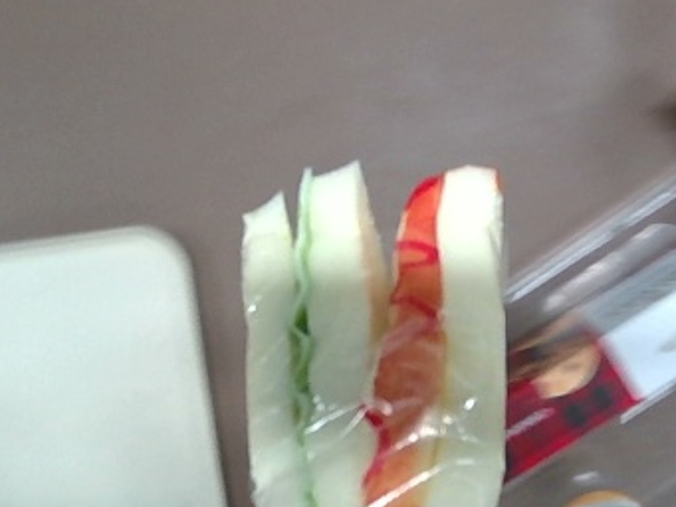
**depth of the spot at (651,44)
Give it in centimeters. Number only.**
47.0

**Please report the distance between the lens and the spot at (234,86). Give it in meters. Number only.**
0.510

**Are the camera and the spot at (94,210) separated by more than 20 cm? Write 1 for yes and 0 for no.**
1

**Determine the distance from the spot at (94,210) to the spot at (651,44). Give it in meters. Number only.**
0.381

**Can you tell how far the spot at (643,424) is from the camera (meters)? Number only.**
0.481

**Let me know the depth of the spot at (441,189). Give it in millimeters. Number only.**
146

